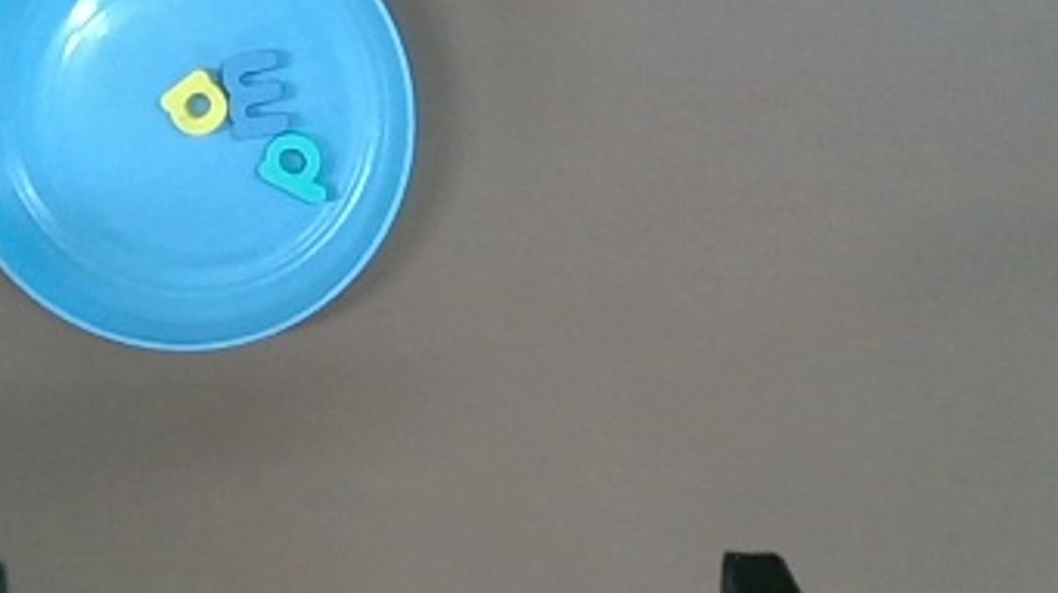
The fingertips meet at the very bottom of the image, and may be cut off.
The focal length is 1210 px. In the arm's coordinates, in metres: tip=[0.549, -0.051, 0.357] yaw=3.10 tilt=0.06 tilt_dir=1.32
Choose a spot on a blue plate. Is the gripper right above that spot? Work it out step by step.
Blue plate: pixel (131, 212)
Where the gripper would land: (434, 145)
Offset right in the picture ≈ -0.133 m
Offset up in the picture ≈ -0.027 m
Picture right, in the arm's axes = (cos(yaw), sin(yaw)) = (cos(3.10), sin(3.10)) = (-0.999, 0.042)
Picture up, in the arm's axes = (-sin(yaw), cos(yaw)) = (-0.042, -0.999)
Move = offset right × picture right + offset up × picture up = -0.133 × (-0.999, 0.042) + (-0.027) × (-0.042, -0.999) = (0.134, 0.021) m
New position = tip + move = (0.549, -0.051) + (0.134, 0.021) = (0.683, -0.030) m
Length of the move = √(0.134² + 0.021²) = 0.136 m
Lined up (within 0.02 m)? 0.136 ≥ 0.02, so no
